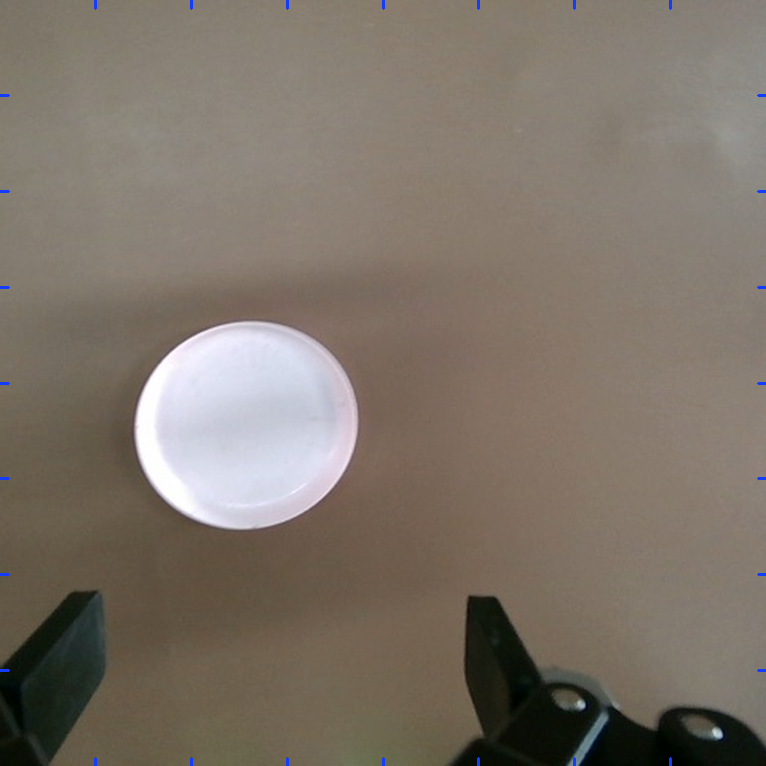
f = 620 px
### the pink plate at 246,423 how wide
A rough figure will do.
7 inches.

